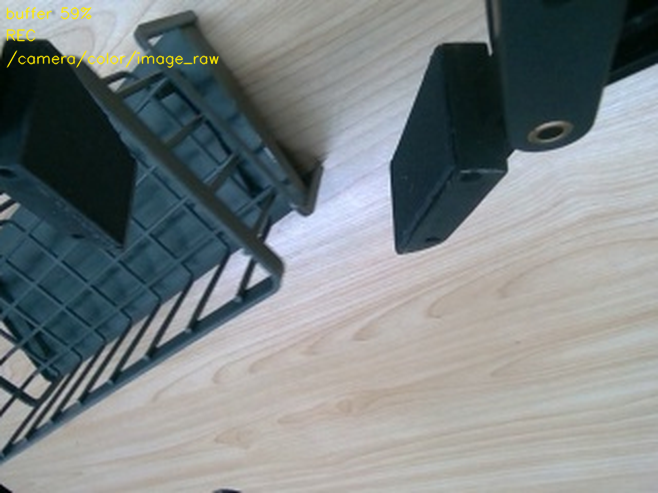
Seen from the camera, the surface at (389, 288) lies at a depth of 26.7 cm.
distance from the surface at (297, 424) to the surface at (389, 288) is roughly 15.2 cm
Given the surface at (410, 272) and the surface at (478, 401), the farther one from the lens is the surface at (478, 401).
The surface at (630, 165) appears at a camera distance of 21.3 cm.
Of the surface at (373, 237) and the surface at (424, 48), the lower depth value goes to the surface at (424, 48).
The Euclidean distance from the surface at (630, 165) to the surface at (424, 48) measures 11.0 cm.
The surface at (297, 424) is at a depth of 34.7 cm.
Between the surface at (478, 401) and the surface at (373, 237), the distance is 14.9 cm.
